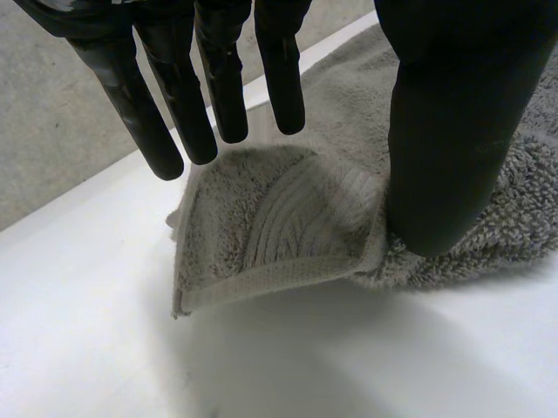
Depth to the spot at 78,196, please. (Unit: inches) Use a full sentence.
The spot at 78,196 is at a depth of 22.0 in.
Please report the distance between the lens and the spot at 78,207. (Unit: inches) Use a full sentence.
The camera's distance to the spot at 78,207 comes out to 20.4 in.
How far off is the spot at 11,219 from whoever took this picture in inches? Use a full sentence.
Along the camera's viewing axis, the spot at 11,219 is 22.2 in out.
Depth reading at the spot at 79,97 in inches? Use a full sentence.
The spot at 79,97 has a depth from the camera of 22.9 in.
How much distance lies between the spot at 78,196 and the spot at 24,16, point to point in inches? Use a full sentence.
Taking depth into account, the spot at 78,196 and the spot at 24,16 are 11.2 in apart.
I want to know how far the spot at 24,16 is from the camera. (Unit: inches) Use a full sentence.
From where the picture was taken, the spot at 24,16 is about 20.5 in away.
